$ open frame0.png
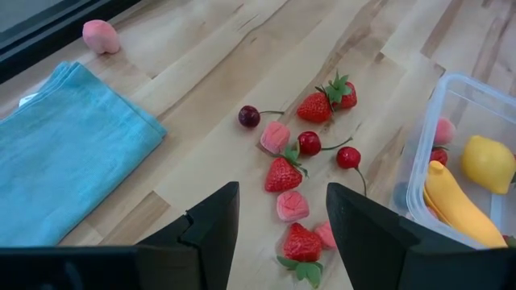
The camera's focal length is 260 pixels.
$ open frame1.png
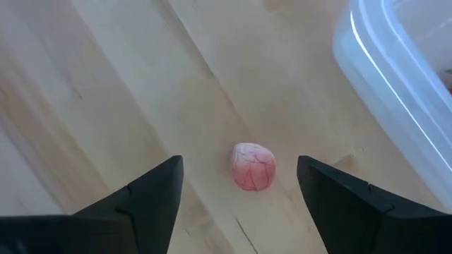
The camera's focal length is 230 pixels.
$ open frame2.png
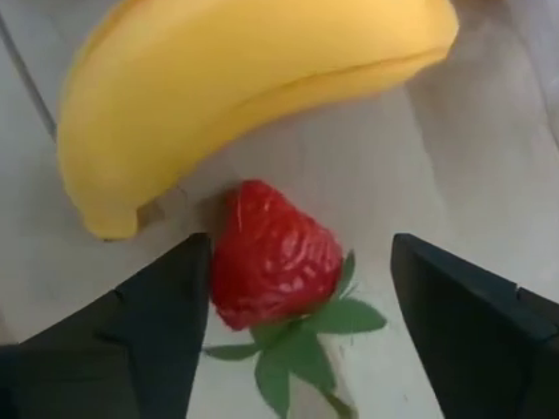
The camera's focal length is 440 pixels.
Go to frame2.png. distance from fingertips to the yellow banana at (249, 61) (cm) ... 5
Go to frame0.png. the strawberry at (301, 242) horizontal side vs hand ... right
